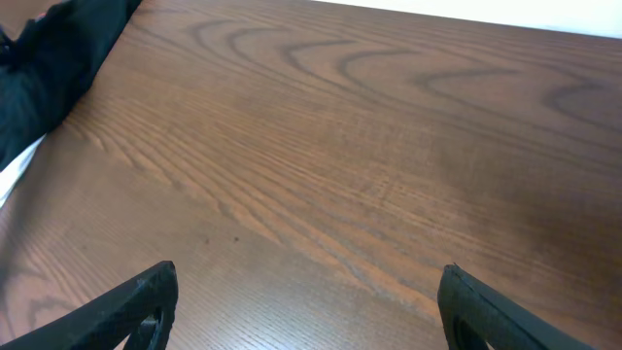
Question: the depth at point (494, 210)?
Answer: ~29.9 cm

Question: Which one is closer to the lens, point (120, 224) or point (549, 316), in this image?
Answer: point (549, 316)

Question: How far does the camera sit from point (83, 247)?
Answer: ~42.2 cm

